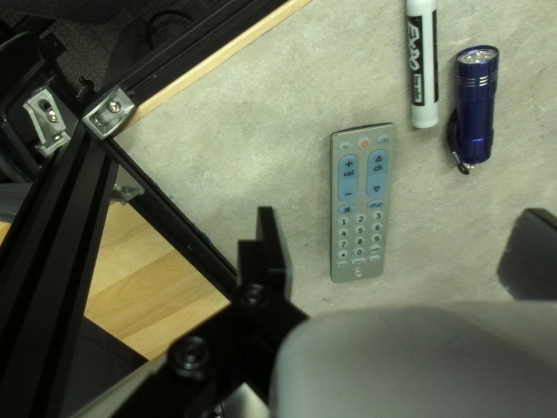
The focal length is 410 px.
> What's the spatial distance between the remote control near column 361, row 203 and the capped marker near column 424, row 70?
4.2 inches
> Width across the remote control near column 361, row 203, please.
1.9 inches
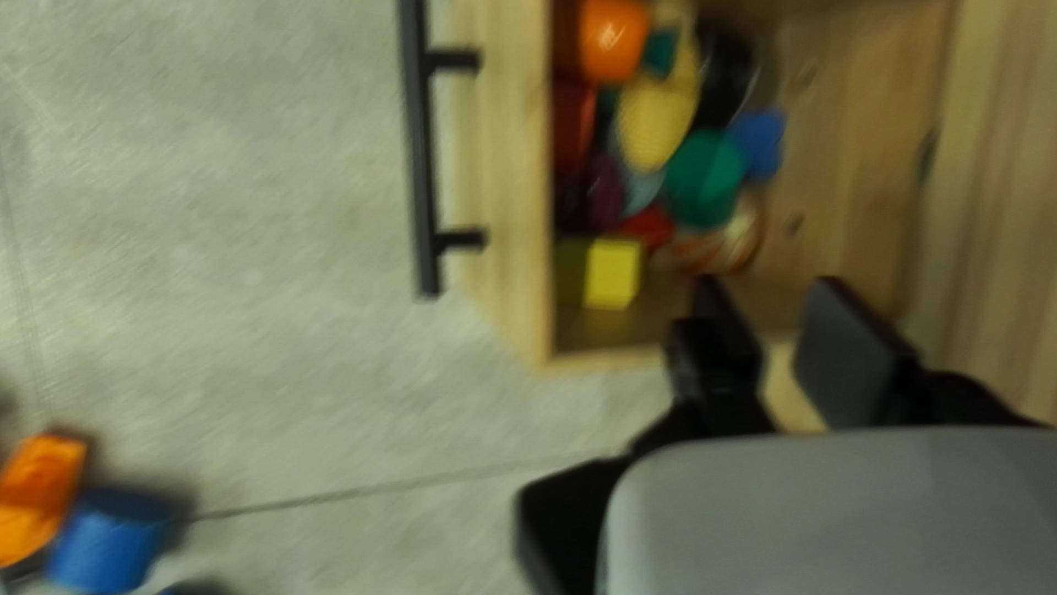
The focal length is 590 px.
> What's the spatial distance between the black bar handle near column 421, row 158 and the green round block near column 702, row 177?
5.5 inches
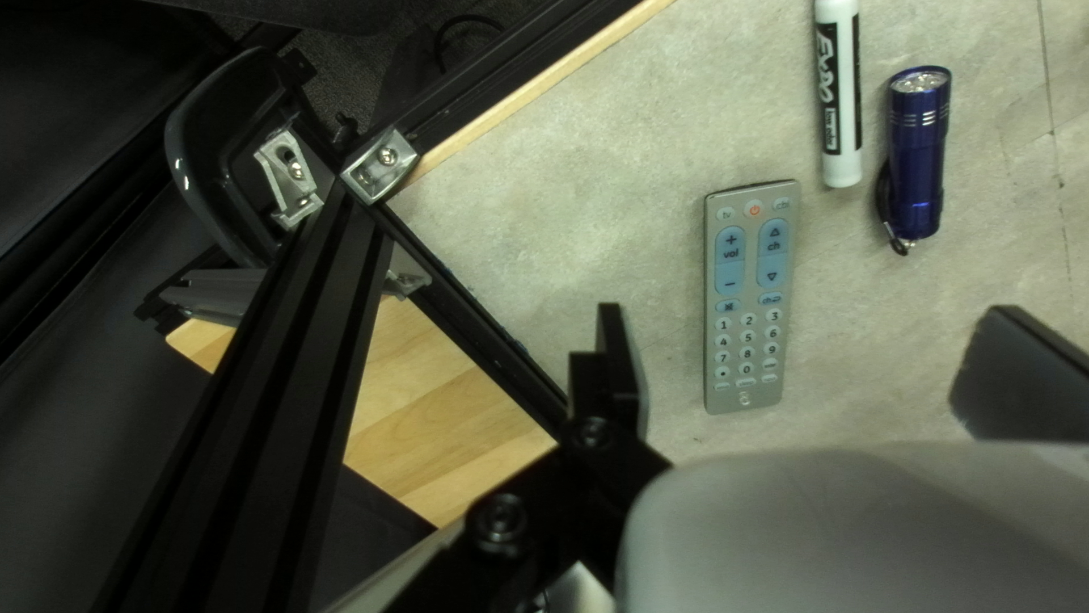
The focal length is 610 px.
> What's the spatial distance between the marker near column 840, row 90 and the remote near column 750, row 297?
4.4 inches
